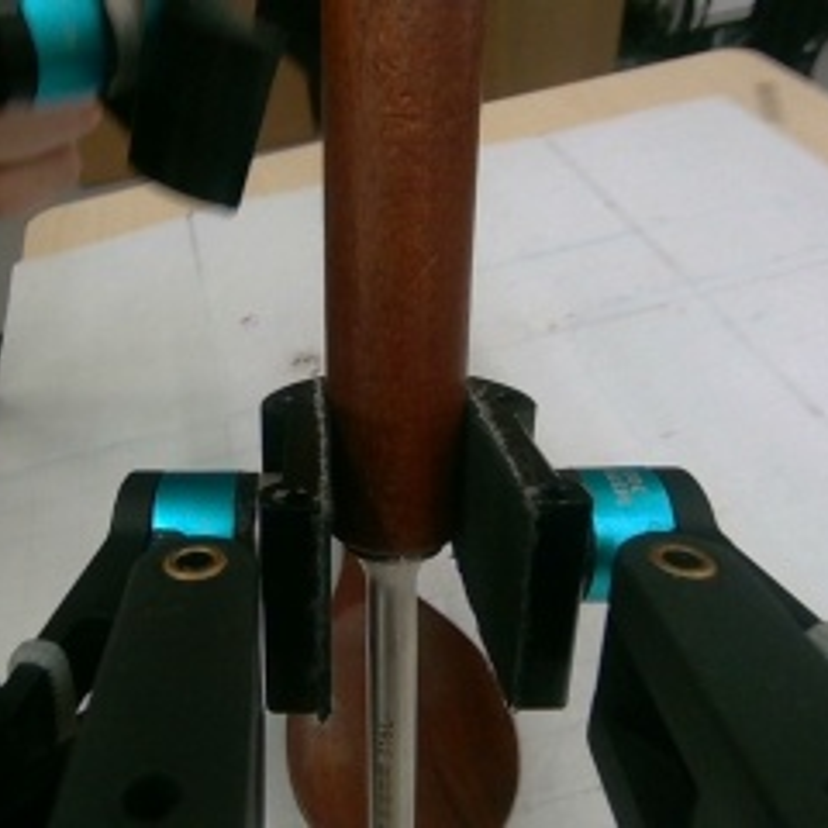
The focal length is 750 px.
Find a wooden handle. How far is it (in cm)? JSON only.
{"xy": [401, 43], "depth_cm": 7.5}
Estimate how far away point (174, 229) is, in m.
0.508
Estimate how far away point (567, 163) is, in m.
0.491
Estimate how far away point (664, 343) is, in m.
0.365
